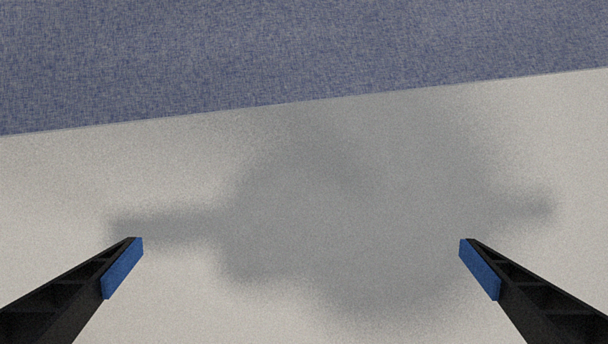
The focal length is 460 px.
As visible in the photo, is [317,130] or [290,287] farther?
[317,130]

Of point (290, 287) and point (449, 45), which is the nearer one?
point (290, 287)

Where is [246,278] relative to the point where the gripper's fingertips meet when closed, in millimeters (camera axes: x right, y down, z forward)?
(-19, 13, 11)

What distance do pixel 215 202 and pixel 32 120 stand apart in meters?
1.05

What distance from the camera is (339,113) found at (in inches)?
7.48

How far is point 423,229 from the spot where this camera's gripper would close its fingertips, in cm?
5.5

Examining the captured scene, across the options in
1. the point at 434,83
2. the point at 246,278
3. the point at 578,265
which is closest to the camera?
the point at 246,278

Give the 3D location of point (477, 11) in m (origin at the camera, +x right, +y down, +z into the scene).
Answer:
(0.508, -0.470, 1.344)

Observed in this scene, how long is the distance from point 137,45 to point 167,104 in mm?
182

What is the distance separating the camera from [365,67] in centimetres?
121.6

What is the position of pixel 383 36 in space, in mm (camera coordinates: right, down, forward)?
(218, -374, 1261)

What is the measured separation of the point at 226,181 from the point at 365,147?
2.26 inches

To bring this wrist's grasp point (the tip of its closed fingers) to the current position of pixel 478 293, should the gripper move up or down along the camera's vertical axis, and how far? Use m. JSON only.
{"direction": "down", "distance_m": 0.021}

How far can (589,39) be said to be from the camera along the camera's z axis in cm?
137.1

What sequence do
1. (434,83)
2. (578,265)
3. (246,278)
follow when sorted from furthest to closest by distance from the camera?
(434,83) → (578,265) → (246,278)

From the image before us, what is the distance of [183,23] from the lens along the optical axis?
1.18 m

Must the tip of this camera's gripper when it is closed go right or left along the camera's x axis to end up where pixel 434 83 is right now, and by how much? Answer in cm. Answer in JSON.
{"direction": "right", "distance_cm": 35.2}

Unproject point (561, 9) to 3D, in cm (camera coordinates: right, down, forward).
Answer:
(78.4, -49.5, 139.7)

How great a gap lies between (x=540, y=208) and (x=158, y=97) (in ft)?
3.38

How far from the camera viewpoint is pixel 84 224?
0.523 feet

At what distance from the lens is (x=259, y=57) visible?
117.8 cm

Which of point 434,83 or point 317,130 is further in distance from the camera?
point 434,83

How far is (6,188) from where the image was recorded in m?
0.16

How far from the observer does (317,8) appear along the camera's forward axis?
1.26 metres

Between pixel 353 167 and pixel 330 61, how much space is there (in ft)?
3.49

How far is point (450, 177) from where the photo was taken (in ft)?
0.61

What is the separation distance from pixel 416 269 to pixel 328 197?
0.04 metres
